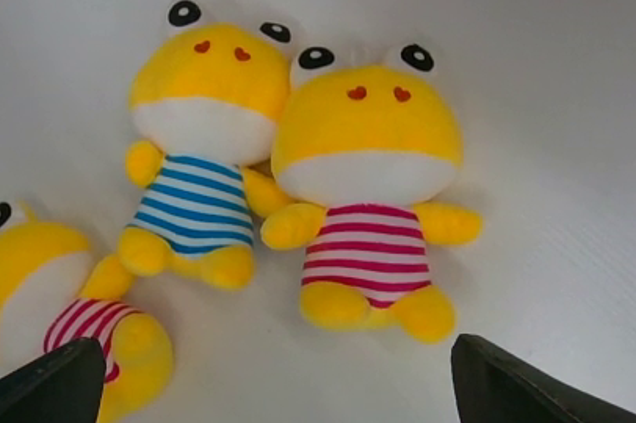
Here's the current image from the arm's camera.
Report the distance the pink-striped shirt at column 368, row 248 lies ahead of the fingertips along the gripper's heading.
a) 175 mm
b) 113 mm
a) 175 mm
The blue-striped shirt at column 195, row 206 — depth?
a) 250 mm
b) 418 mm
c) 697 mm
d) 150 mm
b) 418 mm
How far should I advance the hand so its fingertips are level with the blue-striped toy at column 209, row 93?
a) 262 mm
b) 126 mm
a) 262 mm
